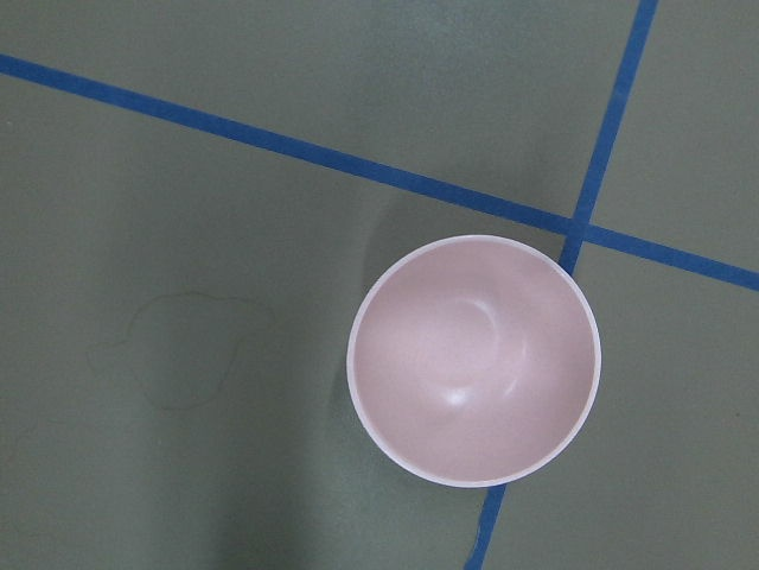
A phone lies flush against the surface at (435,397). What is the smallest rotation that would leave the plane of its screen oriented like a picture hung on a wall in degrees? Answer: 60
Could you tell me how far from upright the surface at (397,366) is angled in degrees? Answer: 50
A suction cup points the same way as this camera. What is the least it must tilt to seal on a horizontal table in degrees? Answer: 6
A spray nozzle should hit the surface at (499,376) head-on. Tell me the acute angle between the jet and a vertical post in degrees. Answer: 23
